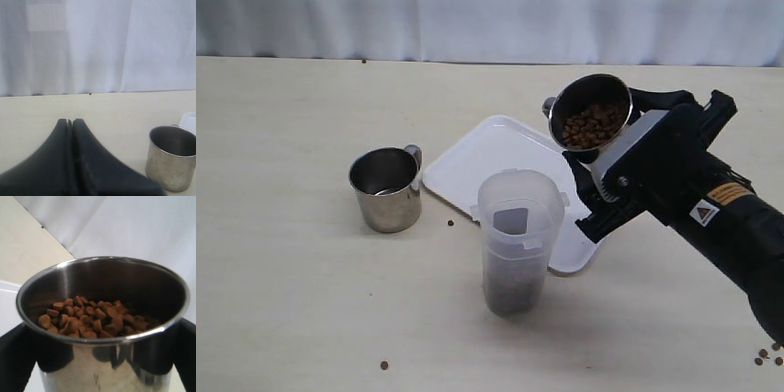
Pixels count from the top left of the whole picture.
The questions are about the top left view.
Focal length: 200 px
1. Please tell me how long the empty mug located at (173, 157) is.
The maximum extent of the empty mug located at (173, 157) is roughly 10.3 centimetres.
